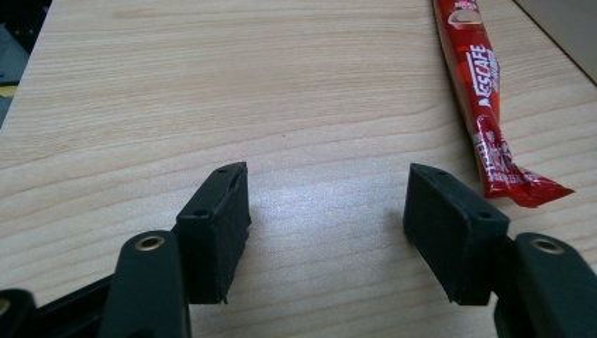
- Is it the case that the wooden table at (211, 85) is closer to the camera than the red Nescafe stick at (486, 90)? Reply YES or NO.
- NO
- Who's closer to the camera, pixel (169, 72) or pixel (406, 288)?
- Of the two, pixel (169, 72) and pixel (406, 288), the one nearest the camera is pixel (406, 288).
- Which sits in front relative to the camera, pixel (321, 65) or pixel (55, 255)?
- Between pixel (321, 65) and pixel (55, 255), the one more in the foreground is pixel (55, 255).
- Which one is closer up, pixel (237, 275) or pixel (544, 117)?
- Measured from the camera, the closer of pixel (237, 275) and pixel (544, 117) is pixel (237, 275).
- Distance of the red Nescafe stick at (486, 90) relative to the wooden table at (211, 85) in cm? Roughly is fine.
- The segment joining the wooden table at (211, 85) and the red Nescafe stick at (486, 90) has a length of 12 cm.
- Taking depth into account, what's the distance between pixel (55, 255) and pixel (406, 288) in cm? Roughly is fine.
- From pixel (55, 255) to pixel (406, 288) it is 12 cm.
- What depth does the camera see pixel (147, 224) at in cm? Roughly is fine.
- The estimated depth of pixel (147, 224) from the camera is 11 cm.
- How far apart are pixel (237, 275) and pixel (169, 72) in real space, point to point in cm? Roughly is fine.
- Pixel (237, 275) and pixel (169, 72) are 10 cm apart.
